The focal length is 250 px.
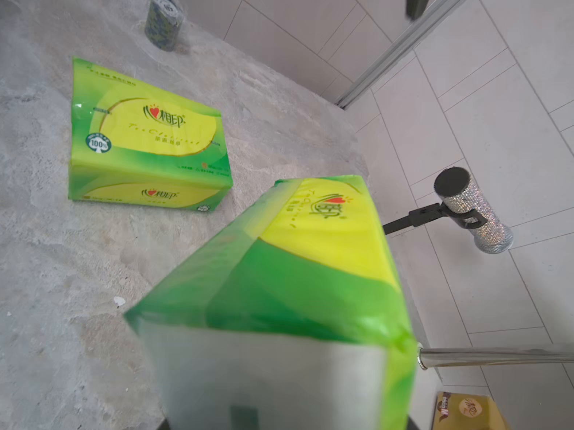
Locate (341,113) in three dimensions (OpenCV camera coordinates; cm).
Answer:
(15.8, -27.5, 73.2)

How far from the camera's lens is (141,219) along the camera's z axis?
25.7cm

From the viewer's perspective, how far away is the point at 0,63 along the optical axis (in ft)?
0.775

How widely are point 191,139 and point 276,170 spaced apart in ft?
0.640

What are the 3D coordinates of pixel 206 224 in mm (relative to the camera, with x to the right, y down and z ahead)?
(-101, 12, 305)

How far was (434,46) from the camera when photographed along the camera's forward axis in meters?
0.604

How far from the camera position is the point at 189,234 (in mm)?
285

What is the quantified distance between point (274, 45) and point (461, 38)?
0.419 metres

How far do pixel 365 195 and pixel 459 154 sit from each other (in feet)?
1.860

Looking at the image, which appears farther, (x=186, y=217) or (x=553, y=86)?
(x=553, y=86)

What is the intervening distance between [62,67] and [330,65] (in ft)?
1.949

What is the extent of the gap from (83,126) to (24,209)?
8.3 cm

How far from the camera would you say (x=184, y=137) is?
252 mm

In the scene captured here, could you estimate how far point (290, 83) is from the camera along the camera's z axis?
0.600 meters

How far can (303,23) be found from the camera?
0.581 meters

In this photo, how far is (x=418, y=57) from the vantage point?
631 mm

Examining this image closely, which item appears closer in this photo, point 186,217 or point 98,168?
point 98,168

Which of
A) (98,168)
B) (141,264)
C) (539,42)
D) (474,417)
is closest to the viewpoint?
(98,168)

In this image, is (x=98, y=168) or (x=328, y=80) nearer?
(x=98, y=168)

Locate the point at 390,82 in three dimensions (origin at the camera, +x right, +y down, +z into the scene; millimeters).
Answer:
(280, -333, 684)

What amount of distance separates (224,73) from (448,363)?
1.865 ft

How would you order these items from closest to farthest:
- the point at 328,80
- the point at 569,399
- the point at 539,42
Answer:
1. the point at 569,399
2. the point at 539,42
3. the point at 328,80

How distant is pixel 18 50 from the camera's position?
25.1cm
